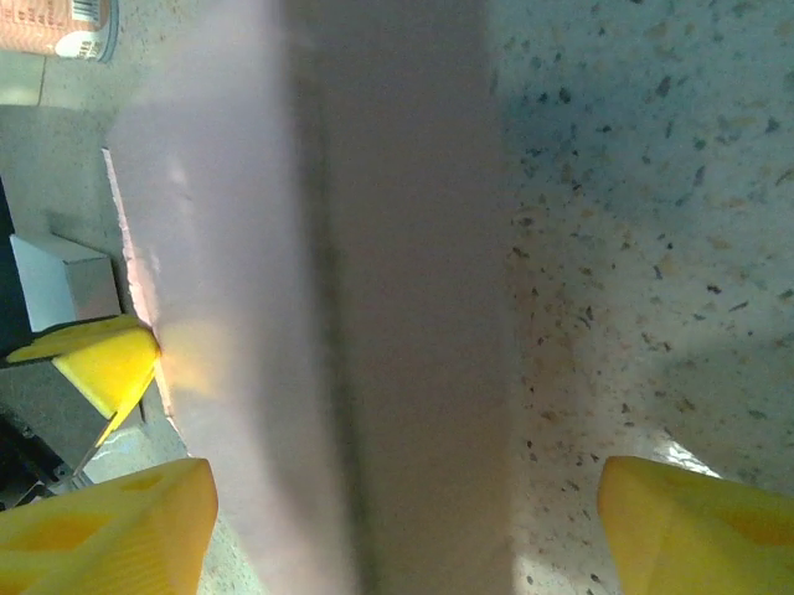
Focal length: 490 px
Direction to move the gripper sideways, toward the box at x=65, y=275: left.
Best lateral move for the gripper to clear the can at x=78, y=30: right.
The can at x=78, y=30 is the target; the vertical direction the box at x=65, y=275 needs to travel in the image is up.
